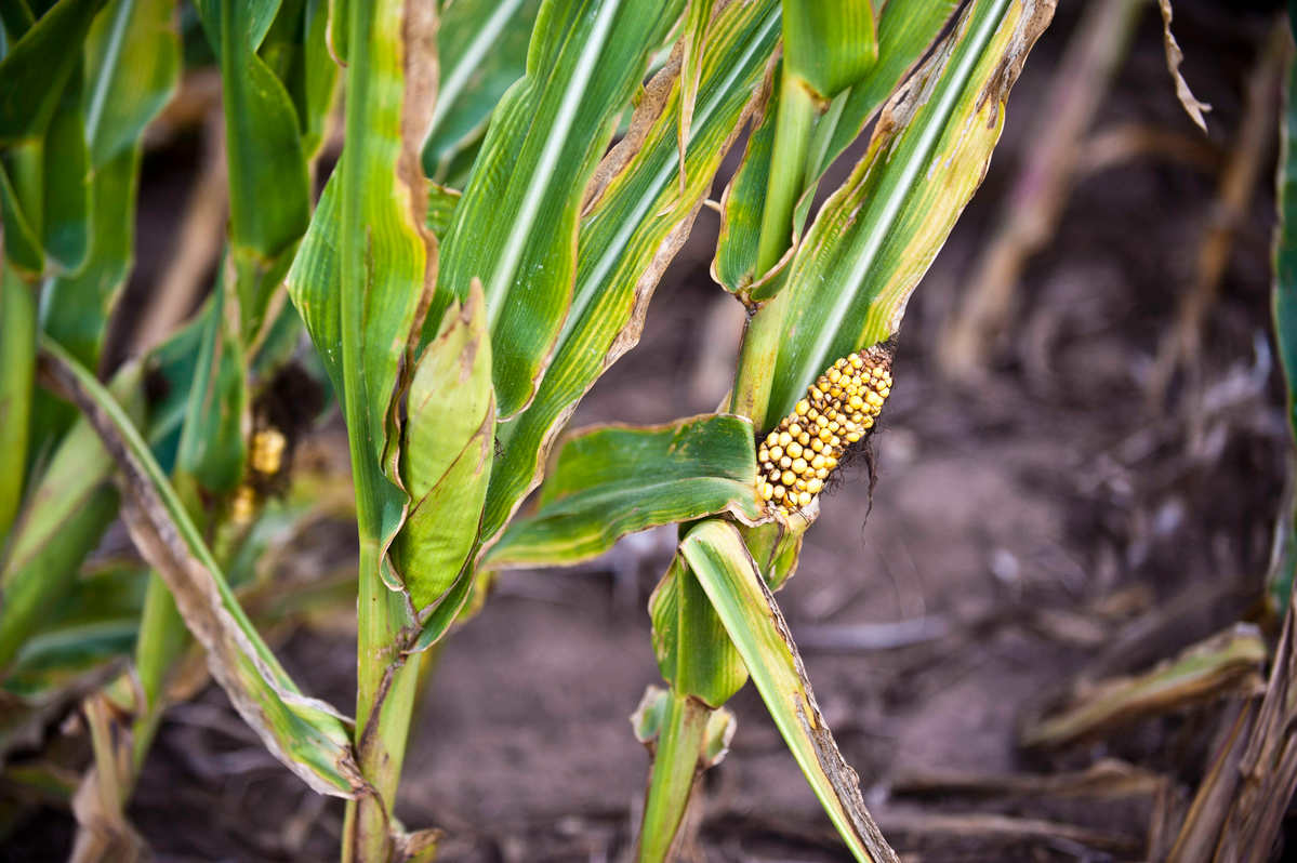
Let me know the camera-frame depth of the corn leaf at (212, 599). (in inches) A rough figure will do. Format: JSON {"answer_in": 22}
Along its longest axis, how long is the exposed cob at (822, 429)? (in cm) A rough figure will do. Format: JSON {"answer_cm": 8}
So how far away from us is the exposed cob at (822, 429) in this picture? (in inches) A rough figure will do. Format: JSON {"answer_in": 19}
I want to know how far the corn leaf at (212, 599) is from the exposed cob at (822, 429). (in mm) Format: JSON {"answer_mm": 296}
